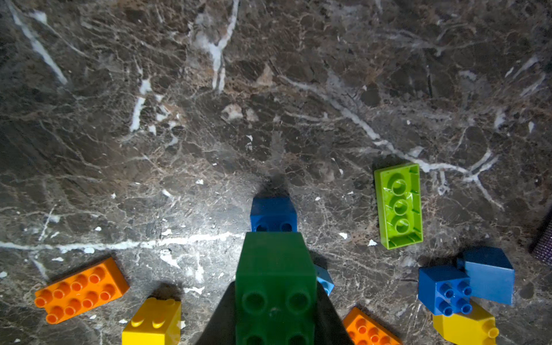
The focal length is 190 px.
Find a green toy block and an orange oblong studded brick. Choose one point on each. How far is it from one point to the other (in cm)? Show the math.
Green toy block: pixel (397, 180), depth ≈ 15.7 cm
Orange oblong studded brick: pixel (96, 285), depth ≈ 16.1 cm
Gap across the image ≈ 26.2 cm
Depth gap = 16.1 − 15.7 = 0.4 cm
Straight-line distance = √(gap across the image² + depth gap²) = √(26.2² + 0.4²) = 26.2 cm
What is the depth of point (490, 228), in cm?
18.3
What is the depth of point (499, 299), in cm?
16.4
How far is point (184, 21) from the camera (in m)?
0.141
